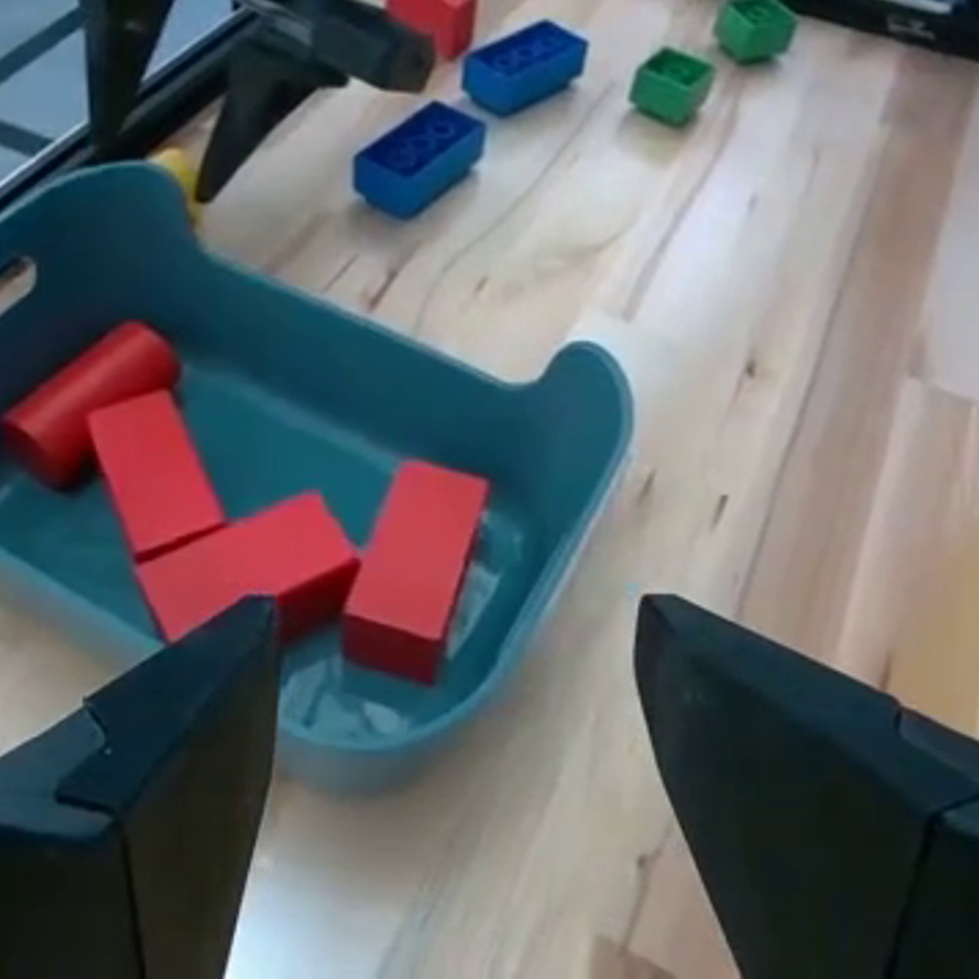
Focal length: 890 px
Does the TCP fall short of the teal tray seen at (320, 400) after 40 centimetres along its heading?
Nope.
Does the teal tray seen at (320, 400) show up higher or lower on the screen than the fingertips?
Higher.
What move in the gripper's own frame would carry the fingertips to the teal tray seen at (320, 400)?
Left: 3.1 centimetres; down: 2.5 centimetres; forward: 22.2 centimetres.
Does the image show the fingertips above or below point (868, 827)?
Above.
